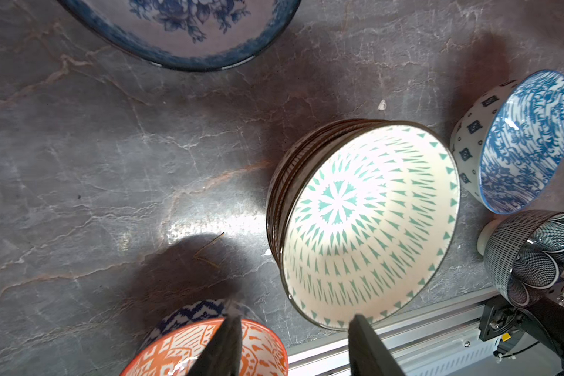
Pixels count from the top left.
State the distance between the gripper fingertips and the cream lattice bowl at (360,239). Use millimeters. I estimate 109 mm.
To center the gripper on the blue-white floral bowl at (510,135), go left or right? Easy: right.
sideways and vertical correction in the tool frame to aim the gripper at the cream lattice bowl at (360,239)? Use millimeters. You'd move 50 mm right and 32 mm down.
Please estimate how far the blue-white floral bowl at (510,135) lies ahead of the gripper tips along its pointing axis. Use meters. About 0.196 m, forward only.
